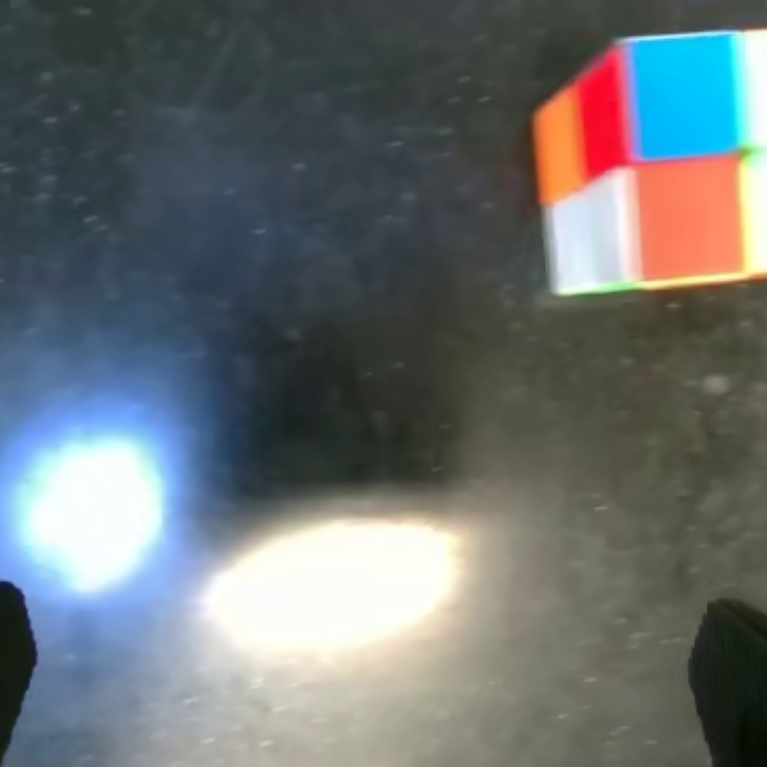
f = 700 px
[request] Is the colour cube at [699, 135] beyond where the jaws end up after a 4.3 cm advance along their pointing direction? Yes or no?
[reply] yes
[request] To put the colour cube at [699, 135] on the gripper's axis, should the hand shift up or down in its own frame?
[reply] up
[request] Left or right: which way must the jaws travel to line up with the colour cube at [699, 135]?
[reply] right
